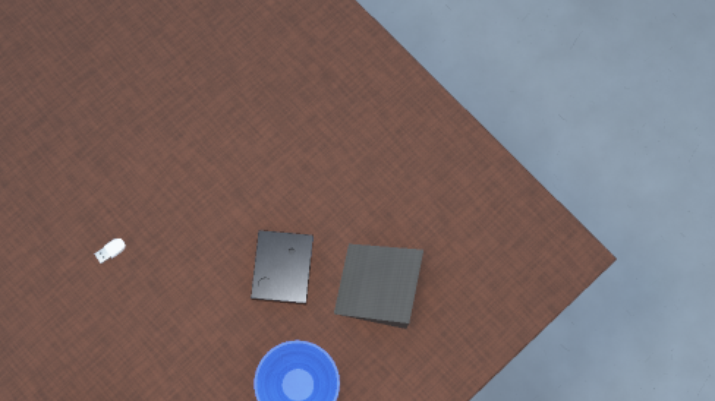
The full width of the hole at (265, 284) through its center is 1.5 centimeters.
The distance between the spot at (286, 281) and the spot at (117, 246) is 17.4 centimeters.
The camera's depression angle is 76°.
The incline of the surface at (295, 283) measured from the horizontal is 0°.
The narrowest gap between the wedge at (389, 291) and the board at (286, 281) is 2.8 centimeters.
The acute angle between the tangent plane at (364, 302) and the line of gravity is 59°.
